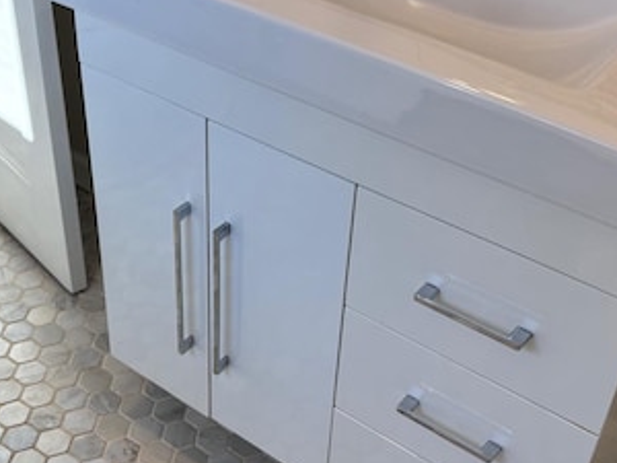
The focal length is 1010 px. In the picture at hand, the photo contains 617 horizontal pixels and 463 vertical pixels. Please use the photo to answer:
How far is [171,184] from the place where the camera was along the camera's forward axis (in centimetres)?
123

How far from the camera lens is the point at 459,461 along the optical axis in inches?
45.3

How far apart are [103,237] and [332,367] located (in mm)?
395

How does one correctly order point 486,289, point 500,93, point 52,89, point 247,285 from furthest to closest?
point 52,89, point 247,285, point 486,289, point 500,93

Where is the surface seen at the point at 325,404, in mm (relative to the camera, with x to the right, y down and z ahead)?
(21, 215, 1257)

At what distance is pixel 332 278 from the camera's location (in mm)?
1133

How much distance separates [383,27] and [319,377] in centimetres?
48

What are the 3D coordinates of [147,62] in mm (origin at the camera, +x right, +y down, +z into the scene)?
(-183, -190, 1133)

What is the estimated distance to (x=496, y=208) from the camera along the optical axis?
36.9 inches

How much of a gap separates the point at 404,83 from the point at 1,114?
3.52 feet

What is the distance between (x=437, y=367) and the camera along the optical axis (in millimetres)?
1097

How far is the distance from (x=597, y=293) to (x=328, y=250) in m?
0.31

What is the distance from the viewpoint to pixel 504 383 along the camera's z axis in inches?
41.1

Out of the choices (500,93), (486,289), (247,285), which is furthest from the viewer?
(247,285)

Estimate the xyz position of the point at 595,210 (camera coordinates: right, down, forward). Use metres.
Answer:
(0.23, -0.02, 0.84)

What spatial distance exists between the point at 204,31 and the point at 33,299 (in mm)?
960

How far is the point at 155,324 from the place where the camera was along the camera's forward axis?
141 centimetres

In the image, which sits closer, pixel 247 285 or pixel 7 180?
pixel 247 285

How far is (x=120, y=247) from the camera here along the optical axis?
1.38 m

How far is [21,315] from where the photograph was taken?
1.77 m

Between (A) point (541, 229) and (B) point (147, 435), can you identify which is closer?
(A) point (541, 229)

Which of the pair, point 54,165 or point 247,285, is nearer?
point 247,285

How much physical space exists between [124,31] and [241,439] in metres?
0.71
